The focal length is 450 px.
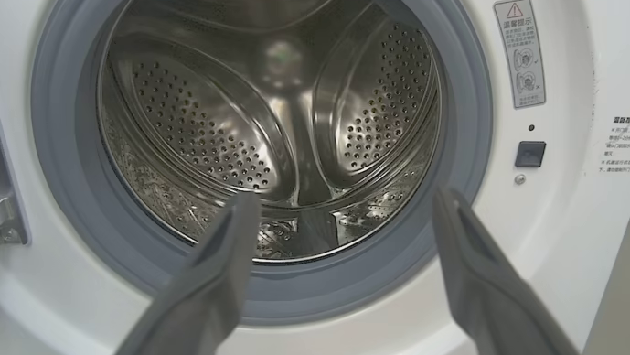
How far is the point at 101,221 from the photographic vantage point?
357 mm

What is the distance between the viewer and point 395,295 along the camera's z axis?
0.401 m

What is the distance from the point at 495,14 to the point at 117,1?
9.83 inches

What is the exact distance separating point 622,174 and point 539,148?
0.063 meters

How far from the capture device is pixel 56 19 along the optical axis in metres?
0.285

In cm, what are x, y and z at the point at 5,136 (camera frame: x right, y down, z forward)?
(-21.6, -2.9, 32.0)

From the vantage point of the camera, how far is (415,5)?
29.4 cm

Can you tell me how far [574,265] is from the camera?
0.364 metres

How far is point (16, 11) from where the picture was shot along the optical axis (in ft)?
0.929

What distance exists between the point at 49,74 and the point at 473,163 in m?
0.310

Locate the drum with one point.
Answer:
(280, 103)

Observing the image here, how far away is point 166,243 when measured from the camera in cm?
40.5

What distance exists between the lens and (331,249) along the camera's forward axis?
433 millimetres

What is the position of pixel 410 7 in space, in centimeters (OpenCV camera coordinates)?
(6.6, -11.7, 29.9)

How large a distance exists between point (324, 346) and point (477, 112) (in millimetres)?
258

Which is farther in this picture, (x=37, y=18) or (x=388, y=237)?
(x=388, y=237)

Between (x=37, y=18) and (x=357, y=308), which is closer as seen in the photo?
(x=37, y=18)
